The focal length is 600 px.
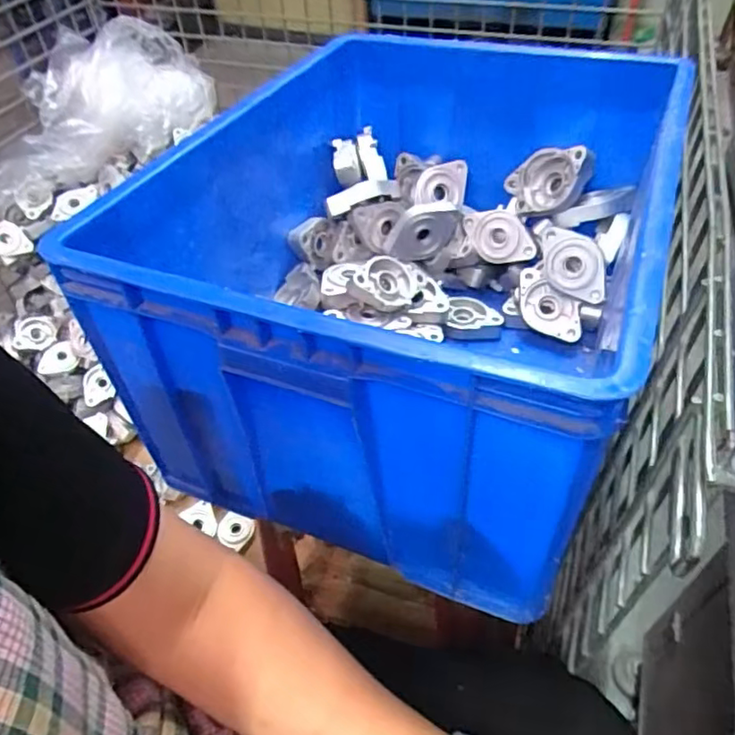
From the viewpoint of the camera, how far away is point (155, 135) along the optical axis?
1.189 m

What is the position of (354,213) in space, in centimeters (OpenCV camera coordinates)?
(-1.6, -18.9, 73.4)

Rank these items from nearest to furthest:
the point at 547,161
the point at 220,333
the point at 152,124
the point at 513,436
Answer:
the point at 513,436, the point at 220,333, the point at 547,161, the point at 152,124

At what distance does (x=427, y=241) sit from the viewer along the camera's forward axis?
749 millimetres

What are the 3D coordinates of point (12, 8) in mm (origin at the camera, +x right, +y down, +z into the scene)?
(-678, -685, 1142)

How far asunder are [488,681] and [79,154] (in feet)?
3.783

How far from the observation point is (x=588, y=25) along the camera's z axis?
1102 mm

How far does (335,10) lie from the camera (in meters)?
1.131

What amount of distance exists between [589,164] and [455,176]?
0.160 m

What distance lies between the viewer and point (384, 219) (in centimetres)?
76.2

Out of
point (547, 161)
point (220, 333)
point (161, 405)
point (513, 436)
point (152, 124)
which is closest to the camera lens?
point (513, 436)

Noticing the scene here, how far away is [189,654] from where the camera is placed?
1.155 feet

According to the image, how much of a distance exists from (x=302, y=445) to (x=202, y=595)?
14.4cm

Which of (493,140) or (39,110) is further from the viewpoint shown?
(39,110)

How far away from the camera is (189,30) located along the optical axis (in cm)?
123.9

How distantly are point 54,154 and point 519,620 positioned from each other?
45.59 inches

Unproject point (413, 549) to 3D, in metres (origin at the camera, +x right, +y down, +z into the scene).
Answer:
(0.039, 0.156, 0.513)

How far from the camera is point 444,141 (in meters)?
0.812

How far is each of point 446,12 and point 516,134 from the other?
19.89 inches

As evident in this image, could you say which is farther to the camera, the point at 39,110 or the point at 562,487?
the point at 39,110

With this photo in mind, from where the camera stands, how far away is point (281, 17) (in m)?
1.155

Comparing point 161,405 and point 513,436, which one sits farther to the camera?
point 161,405

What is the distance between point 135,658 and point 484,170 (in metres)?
0.709
